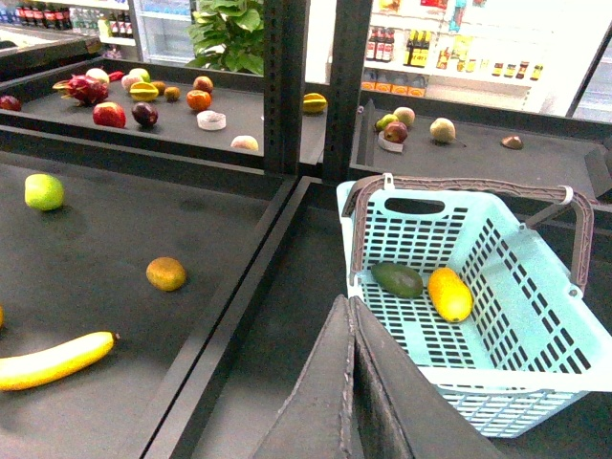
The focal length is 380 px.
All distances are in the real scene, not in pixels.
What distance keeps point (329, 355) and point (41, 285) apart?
78.9cm

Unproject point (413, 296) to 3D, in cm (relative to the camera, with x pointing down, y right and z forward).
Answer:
(11.2, 19.4, 68.8)

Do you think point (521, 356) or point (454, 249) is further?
point (454, 249)

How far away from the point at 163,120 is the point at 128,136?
0.321 m

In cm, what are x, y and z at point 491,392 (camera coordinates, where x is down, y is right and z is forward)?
(16.7, 19.7, 40.2)

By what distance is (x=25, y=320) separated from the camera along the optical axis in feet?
2.039

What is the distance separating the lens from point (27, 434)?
47.8 cm

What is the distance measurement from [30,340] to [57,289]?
0.121 meters

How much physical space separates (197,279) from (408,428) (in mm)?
701

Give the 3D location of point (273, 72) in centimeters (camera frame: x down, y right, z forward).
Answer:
(-35.1, -6.9, 82.0)

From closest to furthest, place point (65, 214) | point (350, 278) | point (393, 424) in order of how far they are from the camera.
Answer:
point (393, 424) < point (350, 278) < point (65, 214)

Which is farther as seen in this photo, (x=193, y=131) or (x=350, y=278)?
(x=193, y=131)

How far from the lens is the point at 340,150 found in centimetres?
90.6

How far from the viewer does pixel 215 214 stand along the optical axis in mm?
915

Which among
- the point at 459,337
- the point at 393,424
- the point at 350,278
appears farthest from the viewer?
the point at 459,337

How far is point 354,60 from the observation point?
0.798 m

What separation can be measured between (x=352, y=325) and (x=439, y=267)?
707mm

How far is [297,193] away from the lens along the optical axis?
88.8cm

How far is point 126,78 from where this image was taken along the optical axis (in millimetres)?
1595

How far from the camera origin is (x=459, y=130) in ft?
4.789

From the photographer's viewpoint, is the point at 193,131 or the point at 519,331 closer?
the point at 519,331

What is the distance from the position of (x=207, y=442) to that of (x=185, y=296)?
270mm

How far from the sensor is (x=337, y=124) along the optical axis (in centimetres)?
87.4
